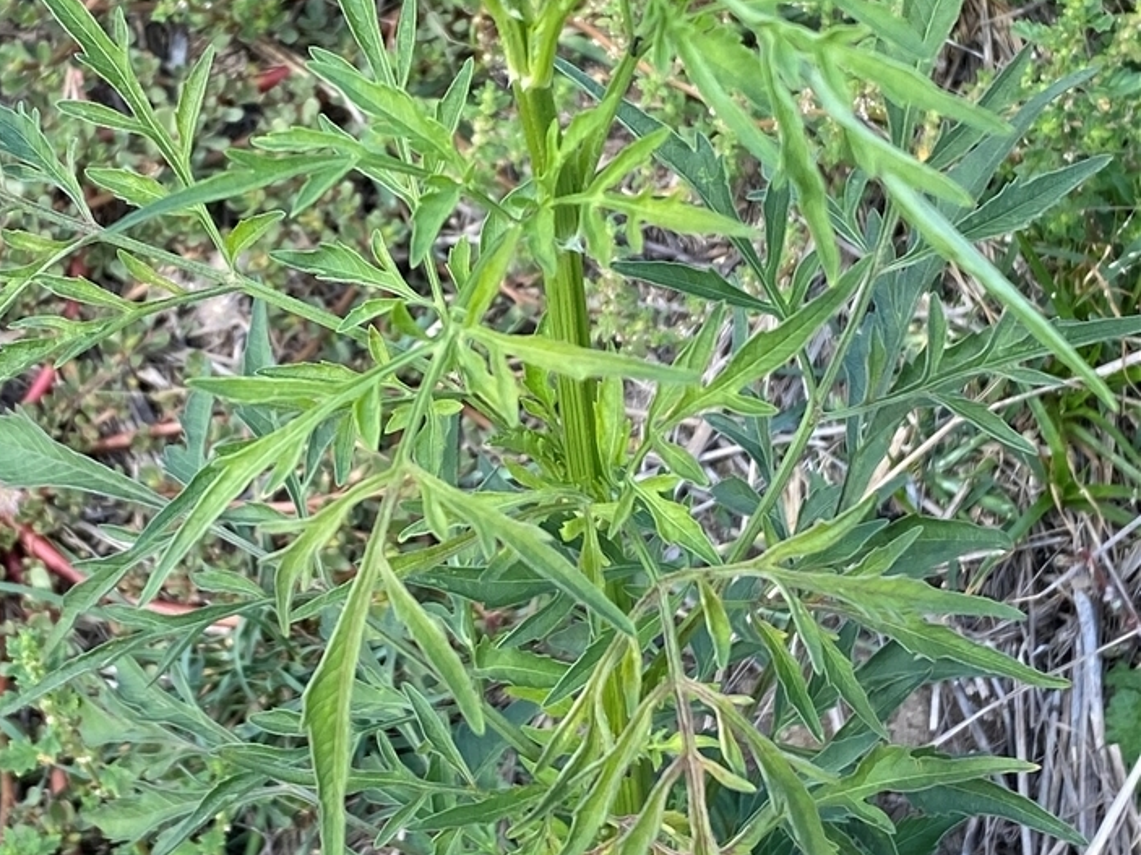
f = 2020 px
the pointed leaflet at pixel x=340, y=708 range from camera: 40.8 cm.
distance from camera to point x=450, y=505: 42.9 cm.
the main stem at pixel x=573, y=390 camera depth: 48.5 cm.
